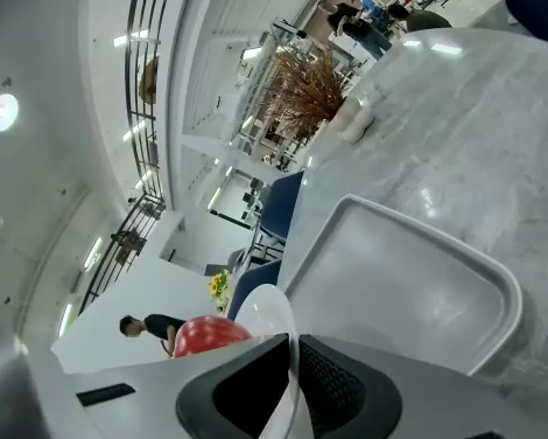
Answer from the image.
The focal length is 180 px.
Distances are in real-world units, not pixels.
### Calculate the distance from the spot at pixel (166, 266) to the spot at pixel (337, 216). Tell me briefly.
Looks like 309.6 cm.

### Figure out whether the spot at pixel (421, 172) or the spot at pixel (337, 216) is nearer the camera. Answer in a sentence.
The spot at pixel (421, 172) is the nearer one.

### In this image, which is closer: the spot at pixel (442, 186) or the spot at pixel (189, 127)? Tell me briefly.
Should be the spot at pixel (442, 186).

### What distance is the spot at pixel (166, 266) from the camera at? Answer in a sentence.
That's 262.3 cm.

